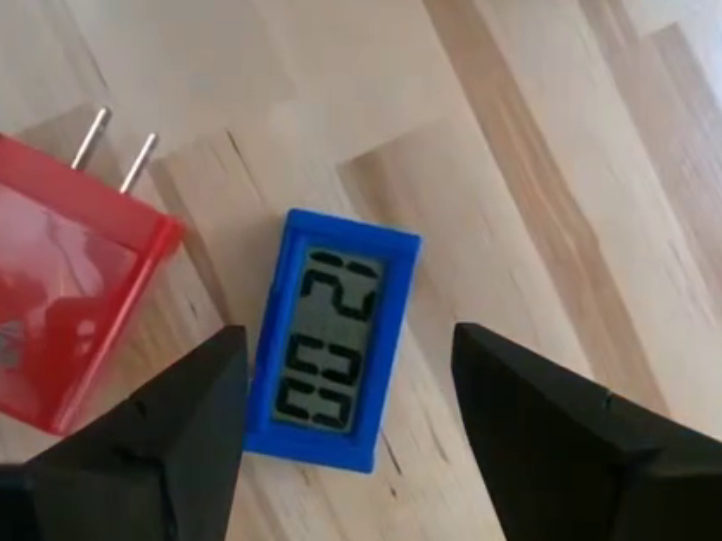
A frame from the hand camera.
Hooking the red plug adapter and towing it rightward across the picture would take it which way, away from the centre or toward the centre?
Toward the centre.

Gripper's trailing side when heading for the red plug adapter, camera view: left or right?
Right.

